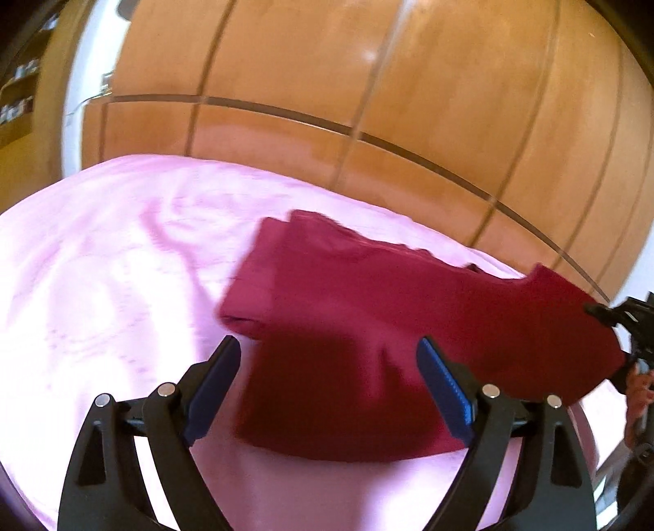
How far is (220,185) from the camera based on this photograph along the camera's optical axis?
0.36 m

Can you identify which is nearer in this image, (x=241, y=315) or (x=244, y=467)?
(x=244, y=467)

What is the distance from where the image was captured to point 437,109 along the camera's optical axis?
427 mm

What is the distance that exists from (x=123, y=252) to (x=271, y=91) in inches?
18.29

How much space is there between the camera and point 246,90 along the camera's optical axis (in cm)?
43.5

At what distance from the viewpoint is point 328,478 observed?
10.8cm

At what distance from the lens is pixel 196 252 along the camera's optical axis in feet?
0.73

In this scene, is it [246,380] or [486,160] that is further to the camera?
[486,160]

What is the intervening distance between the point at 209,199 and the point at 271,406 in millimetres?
292

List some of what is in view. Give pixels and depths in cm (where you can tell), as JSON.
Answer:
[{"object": "pink bedspread", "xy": [102, 286]}, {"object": "dark red garment", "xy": [368, 327], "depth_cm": 19.0}, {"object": "glossy wooden wardrobe", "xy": [368, 102], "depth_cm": 44.4}]

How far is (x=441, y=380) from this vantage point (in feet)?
0.27

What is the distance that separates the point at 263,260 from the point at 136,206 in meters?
0.20

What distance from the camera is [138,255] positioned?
7.30 inches

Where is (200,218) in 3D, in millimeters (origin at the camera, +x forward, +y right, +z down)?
(275, -154, -66)

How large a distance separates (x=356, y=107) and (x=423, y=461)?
582mm

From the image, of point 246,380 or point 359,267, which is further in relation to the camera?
point 359,267

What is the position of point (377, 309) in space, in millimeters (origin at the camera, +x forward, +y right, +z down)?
(206, 42, 31)

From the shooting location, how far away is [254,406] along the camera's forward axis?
12.7 cm
